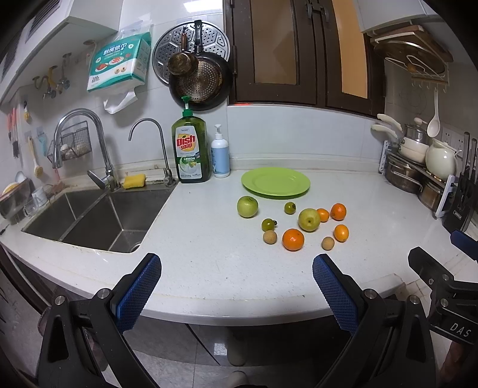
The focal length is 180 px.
(1) If the camera were level and pointing due south, would the steel sink near [89, 217] be toward the west or east?
Solution: East.
(2) If a hand at the photo's centre retreats from the steel sink near [89, 217], does it go right or left?
Solution: Right.
